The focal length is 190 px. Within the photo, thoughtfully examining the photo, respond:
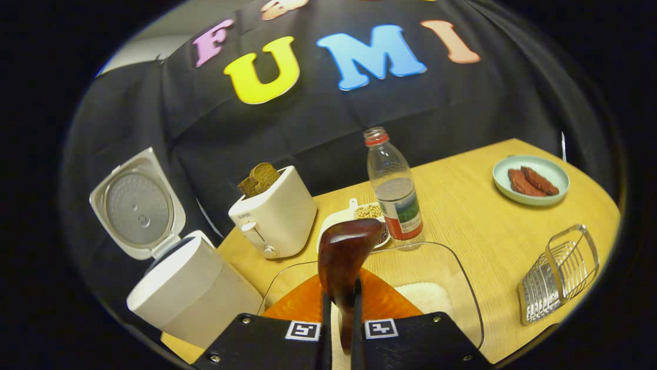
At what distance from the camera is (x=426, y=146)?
63.7cm

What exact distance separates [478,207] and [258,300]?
0.471 metres

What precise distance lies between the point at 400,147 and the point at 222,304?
2.373ft

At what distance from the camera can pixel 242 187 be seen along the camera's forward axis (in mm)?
402

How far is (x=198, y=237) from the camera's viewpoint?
0.229 m

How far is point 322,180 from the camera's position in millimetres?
781

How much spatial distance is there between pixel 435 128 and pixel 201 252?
770 millimetres

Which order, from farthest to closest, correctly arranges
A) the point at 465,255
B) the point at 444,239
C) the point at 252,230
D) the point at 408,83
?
the point at 408,83
the point at 252,230
the point at 444,239
the point at 465,255

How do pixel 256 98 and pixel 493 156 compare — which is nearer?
pixel 493 156

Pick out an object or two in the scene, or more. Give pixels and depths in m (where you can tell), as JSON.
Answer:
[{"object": "clear bottle", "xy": [394, 190]}, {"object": "wooden spoon", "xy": [345, 255], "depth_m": 0.082}, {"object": "clear container", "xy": [434, 287]}, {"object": "bench", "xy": [480, 223], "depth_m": 0.267}]

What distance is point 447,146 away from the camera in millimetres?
615

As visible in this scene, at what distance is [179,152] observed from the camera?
2.548 ft

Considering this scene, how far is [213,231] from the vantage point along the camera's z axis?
94.1 centimetres

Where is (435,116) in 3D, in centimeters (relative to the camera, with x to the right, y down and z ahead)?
(38.8, -29.0, 58.3)

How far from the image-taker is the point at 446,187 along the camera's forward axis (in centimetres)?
42.7

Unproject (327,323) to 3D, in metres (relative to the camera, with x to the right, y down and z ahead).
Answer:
(-0.002, 0.075, 0.069)

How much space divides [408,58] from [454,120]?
0.322 meters

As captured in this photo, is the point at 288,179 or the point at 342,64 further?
the point at 342,64
